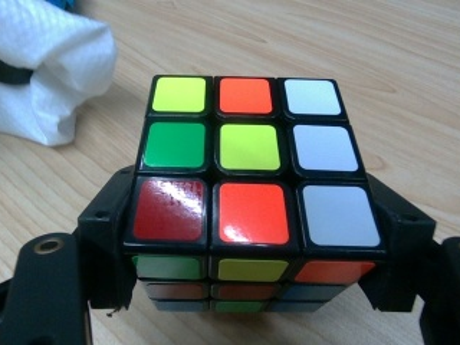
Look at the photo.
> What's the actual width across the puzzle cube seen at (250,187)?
I'd say 5.7 cm.
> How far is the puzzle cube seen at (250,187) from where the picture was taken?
Approximately 7.6 cm.
